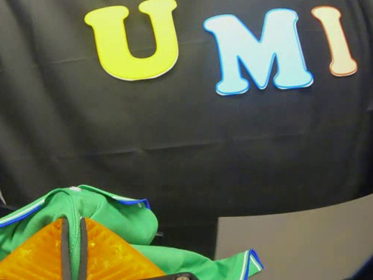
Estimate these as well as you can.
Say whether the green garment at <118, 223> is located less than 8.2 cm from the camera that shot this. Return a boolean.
False
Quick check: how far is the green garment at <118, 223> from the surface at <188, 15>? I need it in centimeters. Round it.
81 cm
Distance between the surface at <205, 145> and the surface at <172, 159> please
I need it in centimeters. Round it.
13 cm
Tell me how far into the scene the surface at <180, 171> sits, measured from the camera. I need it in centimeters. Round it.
89 cm
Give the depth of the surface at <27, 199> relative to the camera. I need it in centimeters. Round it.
79 cm
